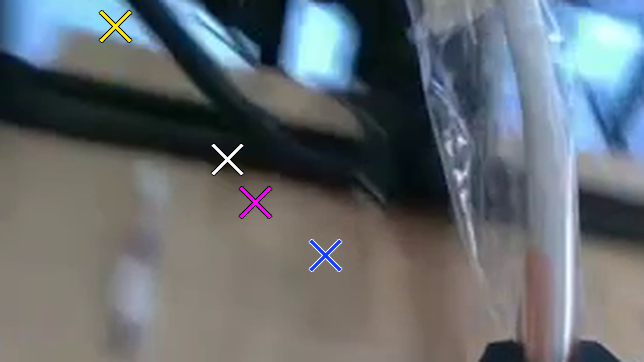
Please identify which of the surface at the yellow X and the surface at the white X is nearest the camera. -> the surface at the white X
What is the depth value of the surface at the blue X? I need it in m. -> 0.618 meters
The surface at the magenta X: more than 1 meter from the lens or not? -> no
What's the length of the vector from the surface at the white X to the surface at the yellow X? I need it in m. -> 0.219 meters
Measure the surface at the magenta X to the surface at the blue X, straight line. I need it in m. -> 0.081 meters
